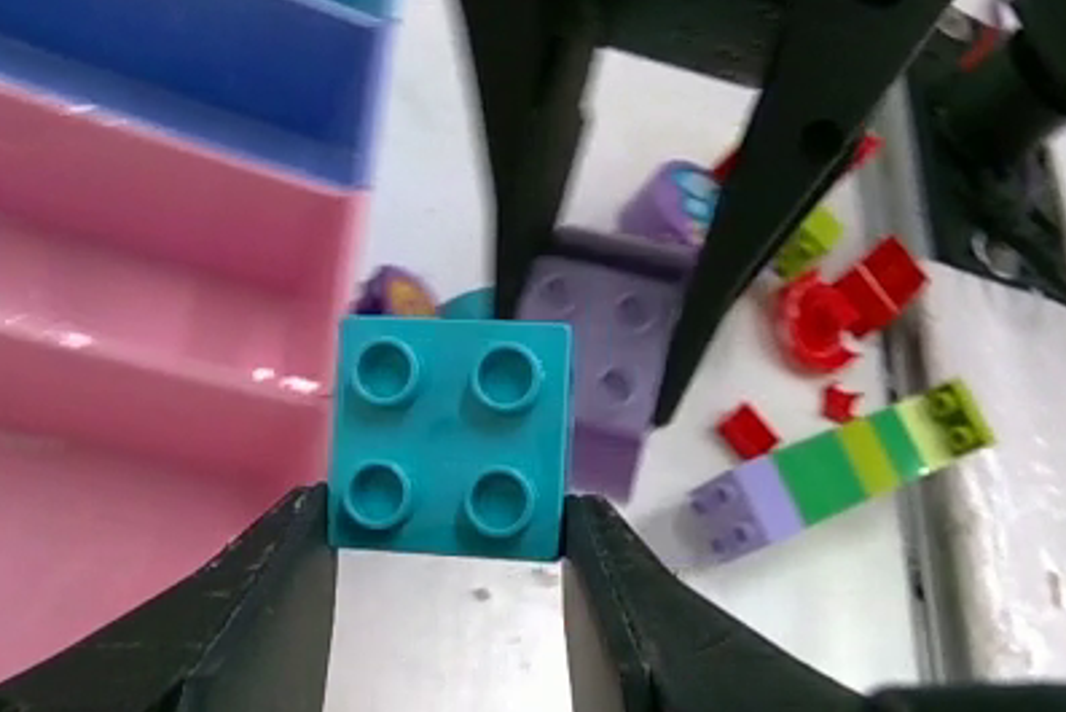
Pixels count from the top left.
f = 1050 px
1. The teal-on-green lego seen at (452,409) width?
about 0.03 metres
